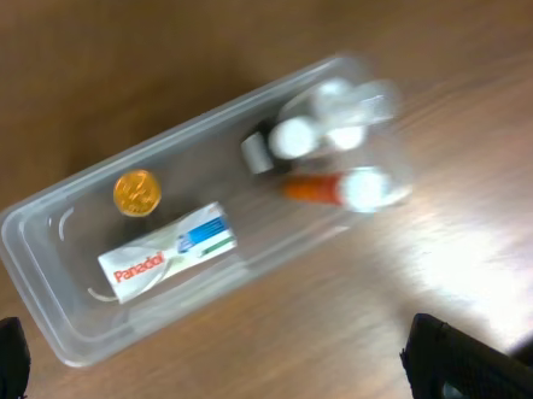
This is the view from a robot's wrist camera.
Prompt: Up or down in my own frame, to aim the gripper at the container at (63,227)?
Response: down

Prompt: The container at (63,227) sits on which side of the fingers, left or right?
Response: left

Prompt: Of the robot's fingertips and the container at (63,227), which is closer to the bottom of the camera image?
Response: the robot's fingertips

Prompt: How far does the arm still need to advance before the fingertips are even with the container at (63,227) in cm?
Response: roughly 25.7 centimeters

